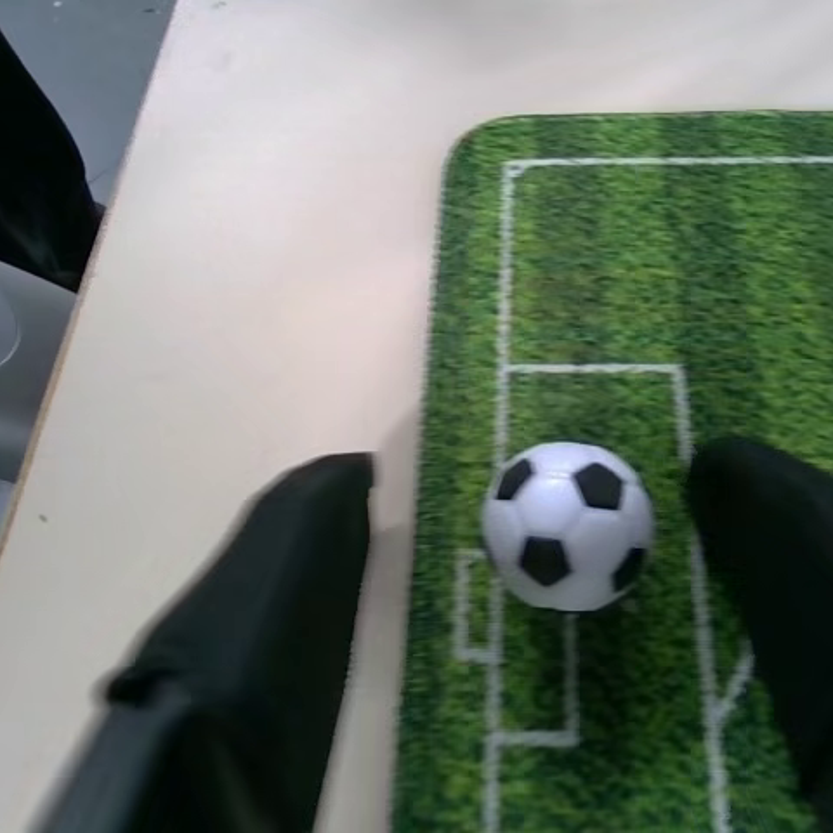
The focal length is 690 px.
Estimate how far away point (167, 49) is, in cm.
15.8
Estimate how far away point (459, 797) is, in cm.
8.6
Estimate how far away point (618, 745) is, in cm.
8.8
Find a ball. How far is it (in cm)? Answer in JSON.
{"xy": [568, 524], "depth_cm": 8.5}
